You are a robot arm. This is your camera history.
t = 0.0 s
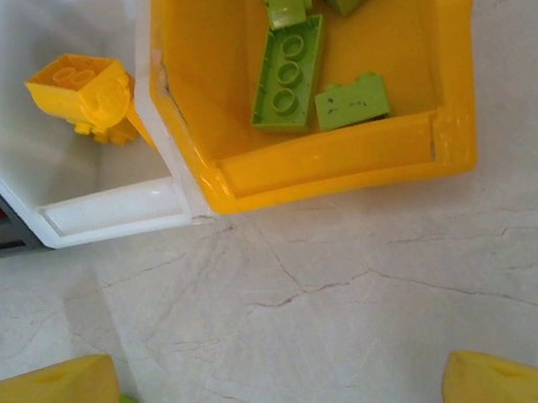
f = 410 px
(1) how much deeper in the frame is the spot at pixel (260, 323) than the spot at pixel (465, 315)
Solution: Close to 1.5 inches.
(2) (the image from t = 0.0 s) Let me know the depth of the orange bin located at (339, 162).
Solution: Around 6.8 inches.
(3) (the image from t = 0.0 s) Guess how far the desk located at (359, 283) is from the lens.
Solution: Looks like 7.7 inches.
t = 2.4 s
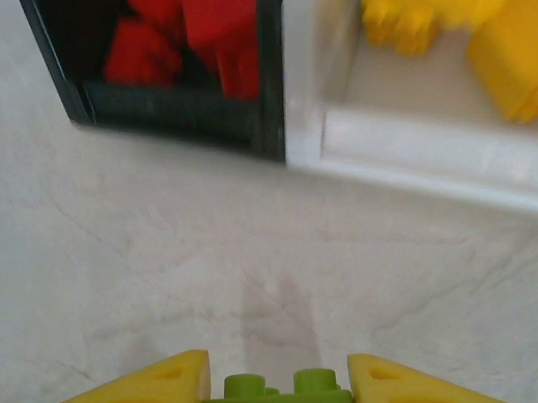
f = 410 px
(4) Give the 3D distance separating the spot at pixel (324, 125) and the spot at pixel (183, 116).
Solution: Around 2.7 inches.
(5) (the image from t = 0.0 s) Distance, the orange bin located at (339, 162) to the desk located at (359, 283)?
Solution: roughly 2.5 inches
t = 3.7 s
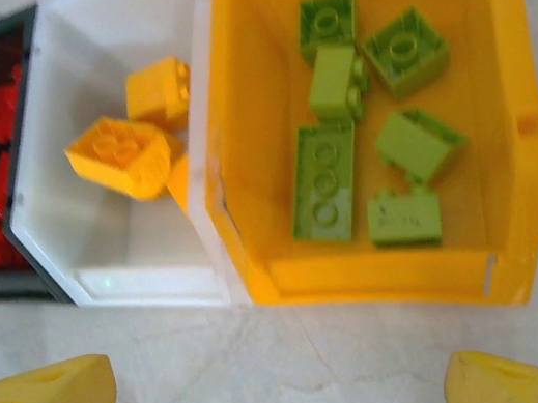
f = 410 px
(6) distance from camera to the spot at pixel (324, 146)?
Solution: That's 8.8 inches.
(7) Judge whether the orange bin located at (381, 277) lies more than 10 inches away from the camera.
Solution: Nope.
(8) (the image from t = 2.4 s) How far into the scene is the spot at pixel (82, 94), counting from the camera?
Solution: Approximately 7.9 inches.
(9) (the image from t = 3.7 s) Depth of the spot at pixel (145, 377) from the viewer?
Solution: The spot at pixel (145, 377) sits about 10.1 inches away.
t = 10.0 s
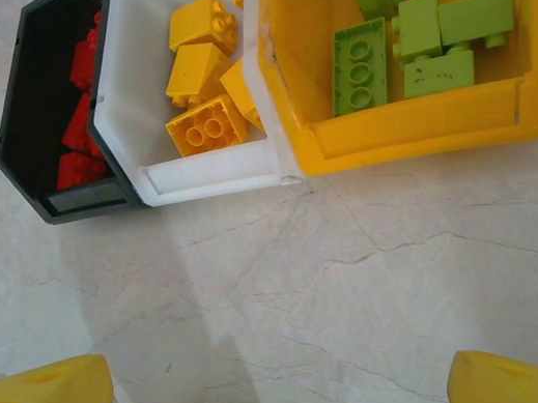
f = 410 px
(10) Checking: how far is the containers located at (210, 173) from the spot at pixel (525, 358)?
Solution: It comes to 7.5 inches.
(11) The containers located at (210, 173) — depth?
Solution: The camera is 9.9 inches from the containers located at (210, 173).
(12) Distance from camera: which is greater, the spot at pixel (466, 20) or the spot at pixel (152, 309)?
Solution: The spot at pixel (152, 309) is more distant.
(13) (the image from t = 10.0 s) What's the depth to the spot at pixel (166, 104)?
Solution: Somewhere near 11.9 inches.
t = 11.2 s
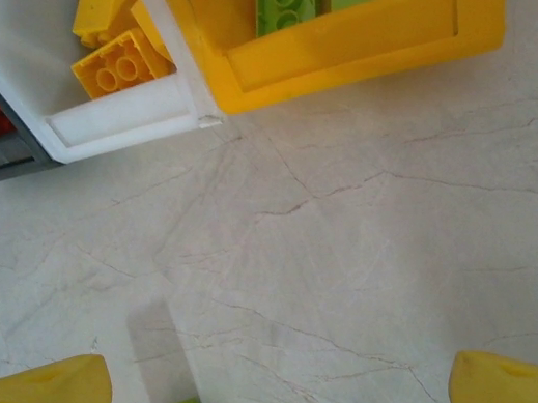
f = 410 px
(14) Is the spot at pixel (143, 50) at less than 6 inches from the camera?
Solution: Nope.
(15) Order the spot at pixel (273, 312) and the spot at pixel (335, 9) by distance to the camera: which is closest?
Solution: Looks like the spot at pixel (335, 9).
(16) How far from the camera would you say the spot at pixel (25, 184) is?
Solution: That's 12.3 inches.
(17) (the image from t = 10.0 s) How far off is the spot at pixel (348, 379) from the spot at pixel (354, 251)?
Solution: Looks like 2.8 inches.
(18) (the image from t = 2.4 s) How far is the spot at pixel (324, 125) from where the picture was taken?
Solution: Roughly 6.3 inches from the viewpoint.
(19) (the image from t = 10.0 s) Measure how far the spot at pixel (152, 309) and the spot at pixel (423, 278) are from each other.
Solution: Around 7.7 inches, point to point.
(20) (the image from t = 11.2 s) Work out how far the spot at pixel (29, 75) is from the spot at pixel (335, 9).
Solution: 6.8 inches or so.
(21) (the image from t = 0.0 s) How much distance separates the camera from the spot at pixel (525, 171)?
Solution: About 7.0 inches from the camera.
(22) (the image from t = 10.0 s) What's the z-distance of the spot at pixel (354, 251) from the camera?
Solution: Looks like 9.2 inches.
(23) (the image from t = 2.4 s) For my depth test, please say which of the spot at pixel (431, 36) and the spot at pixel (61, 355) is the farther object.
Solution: I'd go with the spot at pixel (61, 355).
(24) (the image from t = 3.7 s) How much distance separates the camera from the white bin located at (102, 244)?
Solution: Around 10.2 inches.
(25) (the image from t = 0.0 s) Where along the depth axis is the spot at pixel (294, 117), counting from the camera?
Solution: It's 8.6 inches away.
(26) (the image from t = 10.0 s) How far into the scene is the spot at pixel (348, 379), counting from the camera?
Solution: Looks like 8.5 inches.
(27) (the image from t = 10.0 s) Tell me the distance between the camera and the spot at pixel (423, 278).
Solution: The spot at pixel (423, 278) sits about 8.3 inches away.
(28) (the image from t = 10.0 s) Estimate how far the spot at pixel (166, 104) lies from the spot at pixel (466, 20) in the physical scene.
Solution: They're about 7.9 inches apart.
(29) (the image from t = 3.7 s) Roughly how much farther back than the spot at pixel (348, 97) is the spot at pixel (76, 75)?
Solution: Around 1.9 inches, I think.
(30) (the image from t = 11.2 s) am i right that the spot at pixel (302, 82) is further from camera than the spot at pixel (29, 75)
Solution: Nope.
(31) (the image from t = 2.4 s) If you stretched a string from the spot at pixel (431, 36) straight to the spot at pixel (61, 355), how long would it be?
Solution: Somewhere around 9.8 inches.
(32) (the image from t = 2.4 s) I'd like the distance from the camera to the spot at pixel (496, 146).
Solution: Roughly 5.5 inches.
